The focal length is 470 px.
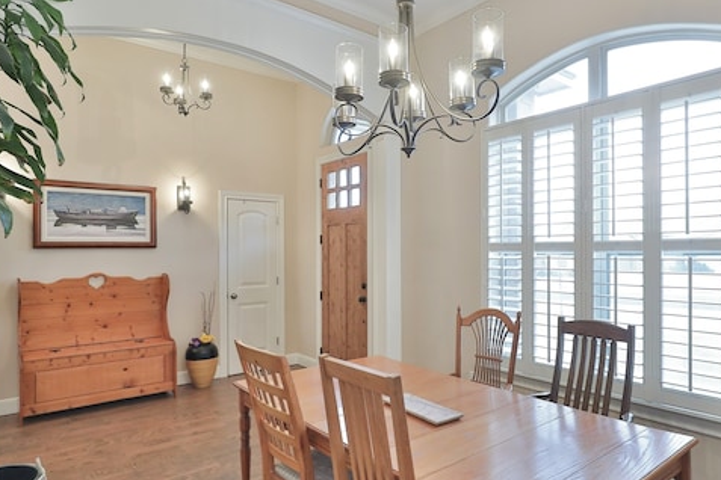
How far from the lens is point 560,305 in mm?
2885

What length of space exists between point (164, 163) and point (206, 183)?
0.46m

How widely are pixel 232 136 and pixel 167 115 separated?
2.27 feet

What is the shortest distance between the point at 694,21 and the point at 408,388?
2.38 meters

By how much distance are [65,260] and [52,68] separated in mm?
1770

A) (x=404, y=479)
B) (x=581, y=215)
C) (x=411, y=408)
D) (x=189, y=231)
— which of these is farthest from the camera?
(x=189, y=231)

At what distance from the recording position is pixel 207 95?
435 centimetres

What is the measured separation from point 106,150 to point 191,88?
109 cm

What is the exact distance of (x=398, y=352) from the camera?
13.6 feet

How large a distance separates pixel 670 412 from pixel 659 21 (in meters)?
2.10

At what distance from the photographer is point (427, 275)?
3927mm

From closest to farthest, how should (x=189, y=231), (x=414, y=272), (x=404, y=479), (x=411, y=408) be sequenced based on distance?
1. (x=404, y=479)
2. (x=411, y=408)
3. (x=414, y=272)
4. (x=189, y=231)

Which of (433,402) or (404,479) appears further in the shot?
(433,402)

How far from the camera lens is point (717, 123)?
221cm

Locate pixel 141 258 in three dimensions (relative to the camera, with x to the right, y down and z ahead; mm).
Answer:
(-2206, 195, 4917)

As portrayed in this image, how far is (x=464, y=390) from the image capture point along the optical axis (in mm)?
2229

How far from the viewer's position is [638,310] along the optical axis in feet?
8.18

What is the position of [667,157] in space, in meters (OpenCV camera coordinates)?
(1.62, -0.43, 2.38)

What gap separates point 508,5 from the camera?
10.7 feet

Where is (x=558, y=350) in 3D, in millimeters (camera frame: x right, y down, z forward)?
(1012, 567, 2321)

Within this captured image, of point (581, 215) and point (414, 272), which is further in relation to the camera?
point (414, 272)

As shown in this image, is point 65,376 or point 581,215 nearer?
point 581,215

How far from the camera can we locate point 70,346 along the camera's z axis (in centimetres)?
444
